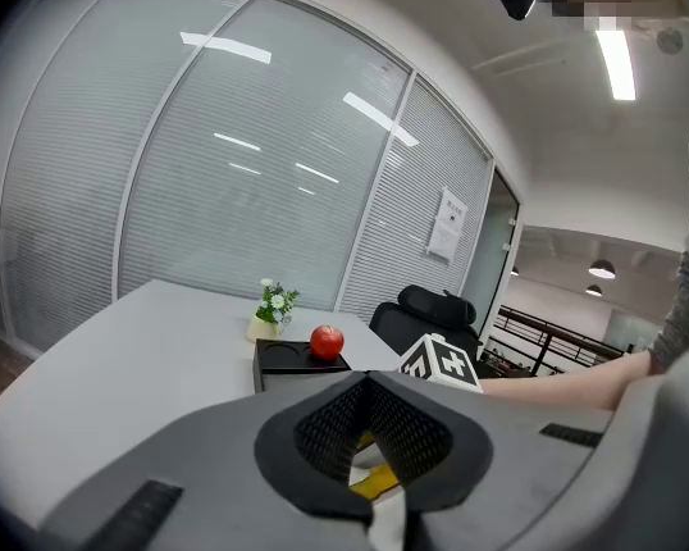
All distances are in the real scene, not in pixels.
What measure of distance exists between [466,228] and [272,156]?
1.49m

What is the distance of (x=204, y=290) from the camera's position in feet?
2.63

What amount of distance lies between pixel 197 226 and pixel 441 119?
64.69 inches

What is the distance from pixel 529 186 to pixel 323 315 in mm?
3047

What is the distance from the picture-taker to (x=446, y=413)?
5.8 centimetres

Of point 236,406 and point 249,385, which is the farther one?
point 249,385

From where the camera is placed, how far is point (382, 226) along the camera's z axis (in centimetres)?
107.9

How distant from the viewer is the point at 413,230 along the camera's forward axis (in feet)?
3.85

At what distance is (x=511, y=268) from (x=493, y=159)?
4.357ft

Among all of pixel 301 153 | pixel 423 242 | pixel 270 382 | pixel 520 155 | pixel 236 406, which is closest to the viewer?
pixel 236 406

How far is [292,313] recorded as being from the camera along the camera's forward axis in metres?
0.86

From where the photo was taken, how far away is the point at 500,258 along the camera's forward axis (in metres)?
1.93

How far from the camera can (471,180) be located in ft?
4.29

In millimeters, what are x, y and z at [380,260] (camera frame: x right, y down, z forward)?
(216, -88, 1130)

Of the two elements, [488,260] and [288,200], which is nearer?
[288,200]

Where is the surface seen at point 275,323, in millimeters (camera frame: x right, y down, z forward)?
(-204, 142, 557)

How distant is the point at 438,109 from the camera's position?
103.5 centimetres

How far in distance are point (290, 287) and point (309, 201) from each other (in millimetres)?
429

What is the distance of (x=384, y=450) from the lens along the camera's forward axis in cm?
8.2

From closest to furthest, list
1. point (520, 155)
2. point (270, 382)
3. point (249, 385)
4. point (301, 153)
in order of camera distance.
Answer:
point (270, 382), point (249, 385), point (301, 153), point (520, 155)

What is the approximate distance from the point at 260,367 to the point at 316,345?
131 millimetres

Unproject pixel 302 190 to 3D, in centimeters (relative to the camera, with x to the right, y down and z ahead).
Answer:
(-20.2, -40.0, 86.6)

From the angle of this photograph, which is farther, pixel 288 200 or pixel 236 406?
pixel 288 200
